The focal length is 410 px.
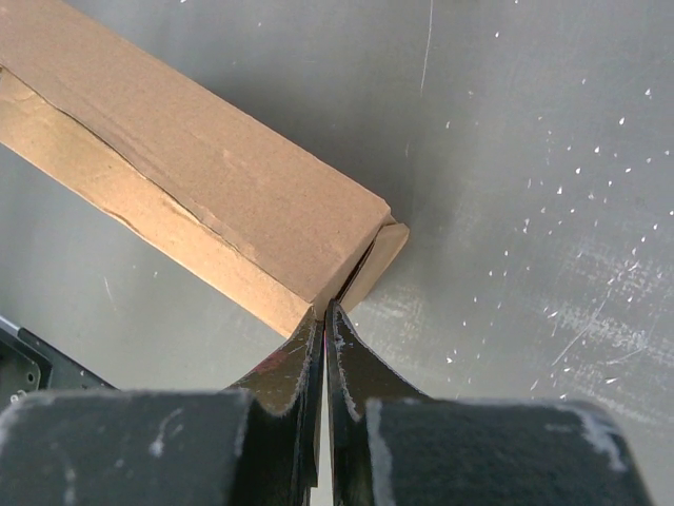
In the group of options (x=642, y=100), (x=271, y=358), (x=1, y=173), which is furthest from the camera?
(x=1, y=173)

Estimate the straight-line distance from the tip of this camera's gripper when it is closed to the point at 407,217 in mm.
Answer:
97

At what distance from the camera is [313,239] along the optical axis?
140mm

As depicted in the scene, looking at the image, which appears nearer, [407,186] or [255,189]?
[255,189]

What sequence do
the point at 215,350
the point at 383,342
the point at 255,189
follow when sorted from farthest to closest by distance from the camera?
the point at 215,350 > the point at 383,342 > the point at 255,189

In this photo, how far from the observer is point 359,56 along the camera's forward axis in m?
0.229

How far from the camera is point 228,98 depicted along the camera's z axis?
262 mm

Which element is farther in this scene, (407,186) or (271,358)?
(407,186)

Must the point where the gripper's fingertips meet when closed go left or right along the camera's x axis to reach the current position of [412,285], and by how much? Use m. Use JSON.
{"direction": "right", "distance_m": 0.045}

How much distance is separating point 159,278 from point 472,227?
0.216 metres

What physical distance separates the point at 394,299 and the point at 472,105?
0.360 feet

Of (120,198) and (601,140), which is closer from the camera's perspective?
(120,198)

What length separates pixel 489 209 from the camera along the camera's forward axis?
210 millimetres

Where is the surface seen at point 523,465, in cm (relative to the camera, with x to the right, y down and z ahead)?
(1.4, 1.5, 3.0)

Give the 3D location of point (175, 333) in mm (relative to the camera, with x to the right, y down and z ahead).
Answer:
(-115, 55, 294)

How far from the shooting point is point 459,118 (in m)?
0.212

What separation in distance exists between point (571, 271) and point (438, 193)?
0.075 meters

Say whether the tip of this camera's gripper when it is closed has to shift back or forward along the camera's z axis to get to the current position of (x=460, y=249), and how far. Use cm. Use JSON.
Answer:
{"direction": "forward", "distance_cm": 6.7}

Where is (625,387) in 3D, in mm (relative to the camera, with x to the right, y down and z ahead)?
(136, 62, 193)

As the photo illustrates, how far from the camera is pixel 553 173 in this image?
0.649ft

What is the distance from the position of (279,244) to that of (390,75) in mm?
134

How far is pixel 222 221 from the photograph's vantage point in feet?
0.474

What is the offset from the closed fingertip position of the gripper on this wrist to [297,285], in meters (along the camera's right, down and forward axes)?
(-0.009, -0.011, -0.012)

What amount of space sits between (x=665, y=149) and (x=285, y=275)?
0.177 metres

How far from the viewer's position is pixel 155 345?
11.87 inches

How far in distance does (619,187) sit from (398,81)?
12.0 centimetres

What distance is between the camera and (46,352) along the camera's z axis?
1.137 feet
